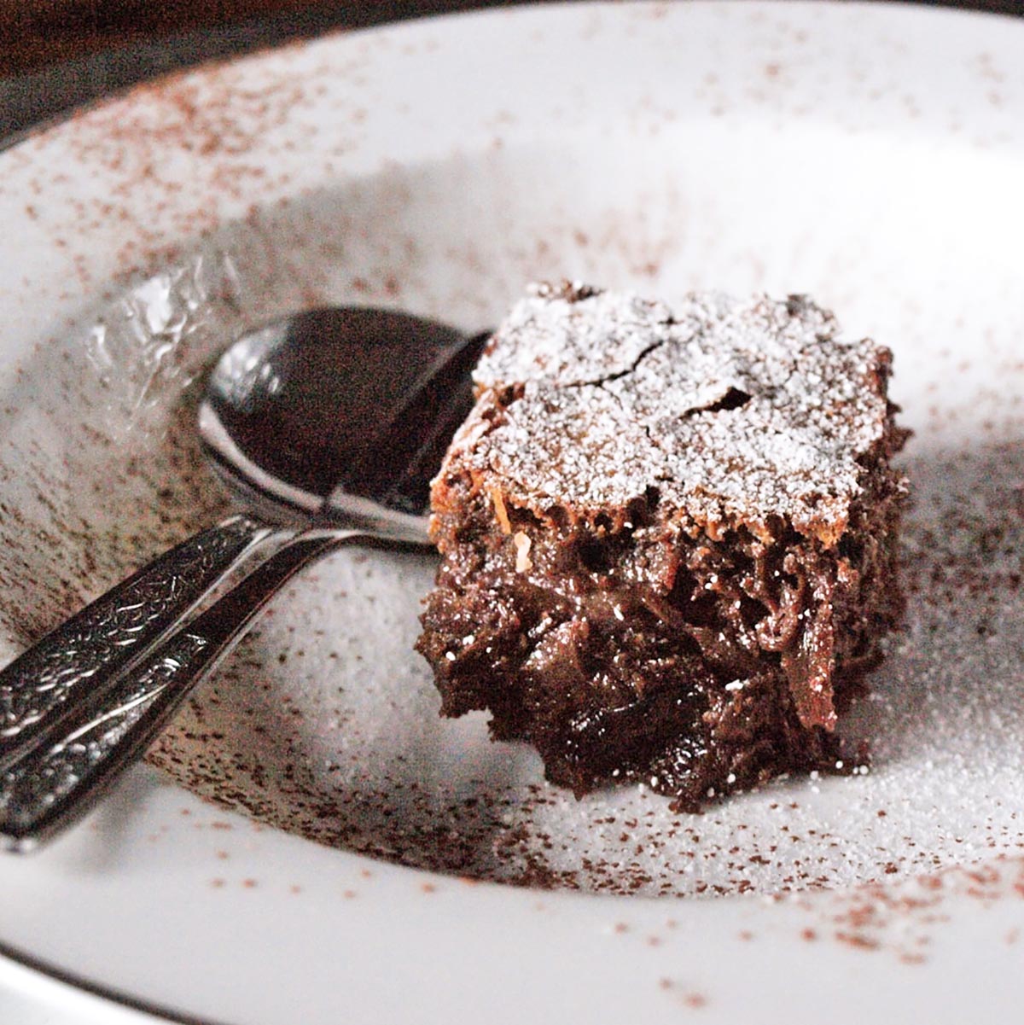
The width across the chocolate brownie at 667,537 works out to 5.8 cm.
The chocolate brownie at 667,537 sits 22.0 cm from the camera.
